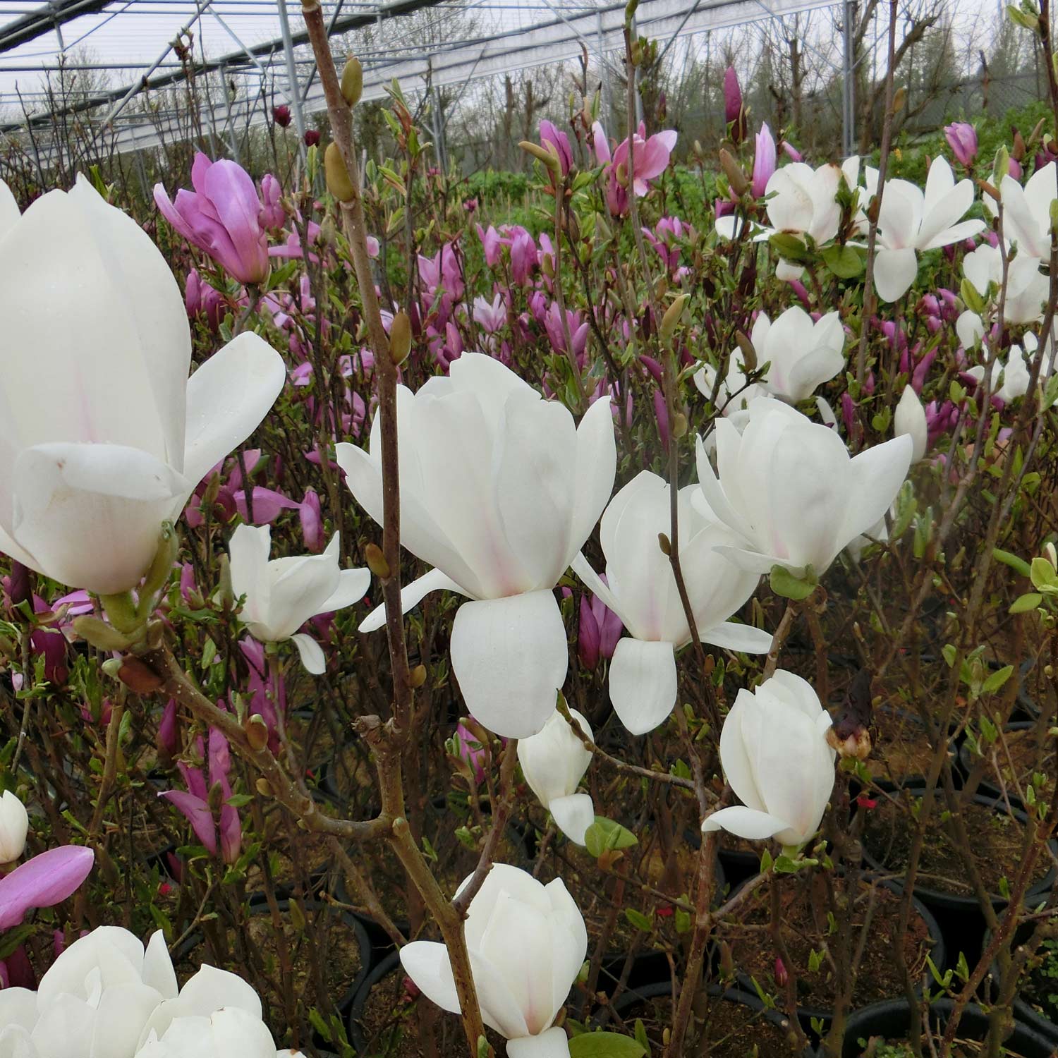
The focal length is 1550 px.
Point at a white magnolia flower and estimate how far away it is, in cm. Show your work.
Pixel: (492, 524)
Edges: (470, 353), (518, 736)
Apparent size = √((518 - 470)² + (736 - 353)²) = 386 px
Real size ≈ 16.4 cm
Distance from the camera = focal length × real size / apparent size = 1550 × 16.4 / 386 = 65.9 cm
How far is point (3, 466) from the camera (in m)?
0.589
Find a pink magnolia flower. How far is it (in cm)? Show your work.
Pixel: (201, 801)
Edges: (200, 738), (226, 862)
Apparent size = √((226 - 200)² + (862 - 738)²) = 127 px
Real size ≈ 8.1 cm
Distance from the camera = focal length × real size / apparent size = 1550 × 8.1 / 127 = 98.9 cm
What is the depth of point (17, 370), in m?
0.581
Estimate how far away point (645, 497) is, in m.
0.759
